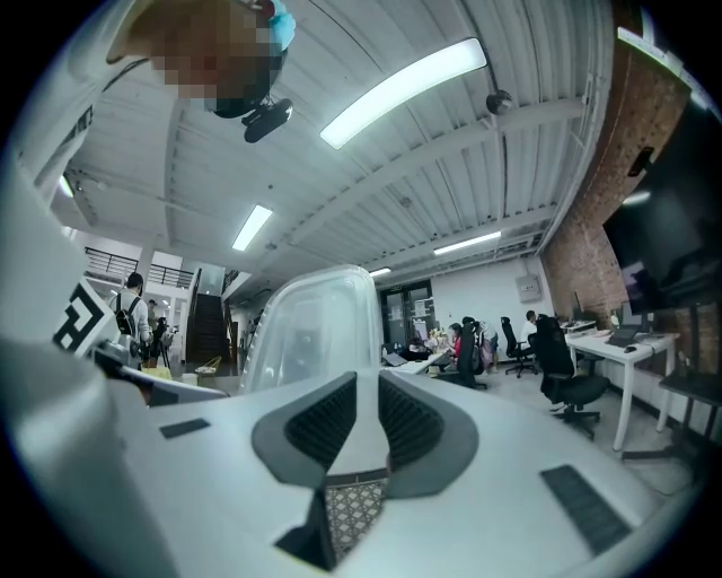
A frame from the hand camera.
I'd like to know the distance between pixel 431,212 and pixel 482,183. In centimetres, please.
88.1 cm

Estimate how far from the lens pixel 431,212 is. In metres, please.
2.505 m

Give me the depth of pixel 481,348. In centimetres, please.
241.2 cm

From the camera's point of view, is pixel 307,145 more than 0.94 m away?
yep

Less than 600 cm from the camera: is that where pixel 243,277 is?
yep

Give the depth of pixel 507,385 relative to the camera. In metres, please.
2.155 m

